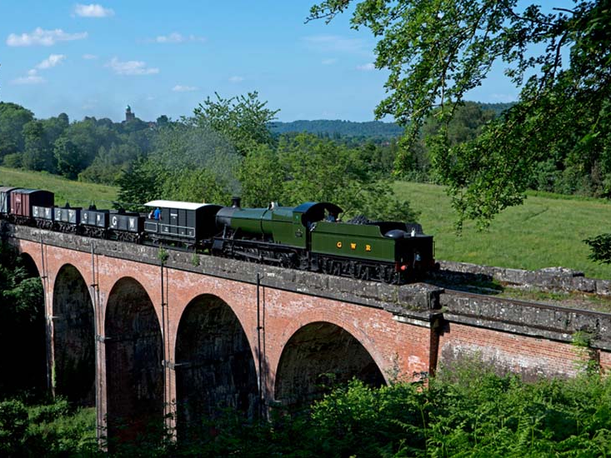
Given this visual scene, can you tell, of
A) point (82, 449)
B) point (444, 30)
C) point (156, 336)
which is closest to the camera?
point (444, 30)

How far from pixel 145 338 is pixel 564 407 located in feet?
67.2

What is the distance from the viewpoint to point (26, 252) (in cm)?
3163

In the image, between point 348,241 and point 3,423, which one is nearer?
point 3,423

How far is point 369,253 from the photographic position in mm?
16653

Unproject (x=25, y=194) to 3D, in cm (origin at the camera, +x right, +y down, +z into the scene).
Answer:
(-1510, -187, 3413)

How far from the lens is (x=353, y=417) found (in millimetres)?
9659

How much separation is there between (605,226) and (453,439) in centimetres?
3719

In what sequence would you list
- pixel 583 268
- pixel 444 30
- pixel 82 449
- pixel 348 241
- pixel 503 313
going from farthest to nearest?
pixel 583 268, pixel 348 241, pixel 503 313, pixel 82 449, pixel 444 30

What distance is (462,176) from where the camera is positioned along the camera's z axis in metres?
9.62

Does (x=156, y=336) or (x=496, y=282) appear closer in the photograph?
(x=496, y=282)

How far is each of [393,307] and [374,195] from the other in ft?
63.2

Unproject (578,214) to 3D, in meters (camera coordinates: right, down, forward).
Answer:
(18.41, -0.98, 44.82)

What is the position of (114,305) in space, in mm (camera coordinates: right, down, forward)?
(-7648, 3058, 25556)

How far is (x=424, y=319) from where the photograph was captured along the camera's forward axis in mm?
13926

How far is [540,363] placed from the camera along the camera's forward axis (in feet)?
40.8

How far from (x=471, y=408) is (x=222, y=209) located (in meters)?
15.7

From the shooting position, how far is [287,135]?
45254 mm

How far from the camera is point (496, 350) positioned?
1304cm

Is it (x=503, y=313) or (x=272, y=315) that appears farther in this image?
(x=272, y=315)

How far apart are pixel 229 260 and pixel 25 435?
29.2ft

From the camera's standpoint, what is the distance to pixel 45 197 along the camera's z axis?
34.5m

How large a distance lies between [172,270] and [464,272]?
31.2ft
